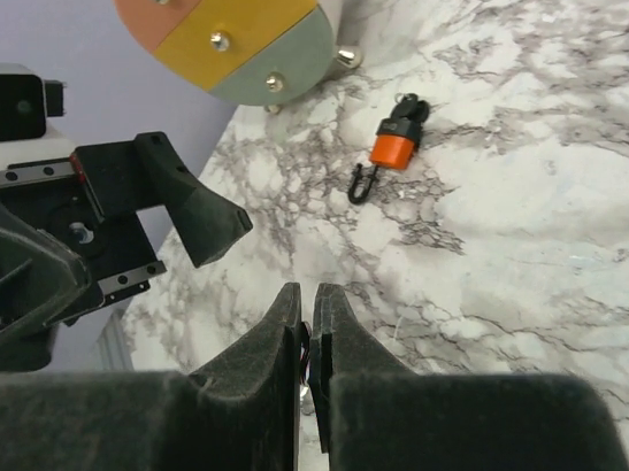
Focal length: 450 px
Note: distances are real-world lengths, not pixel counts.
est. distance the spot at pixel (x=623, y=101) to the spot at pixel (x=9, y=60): 73.3 cm
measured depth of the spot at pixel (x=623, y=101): 27.8 cm
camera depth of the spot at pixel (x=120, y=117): 72.8 cm
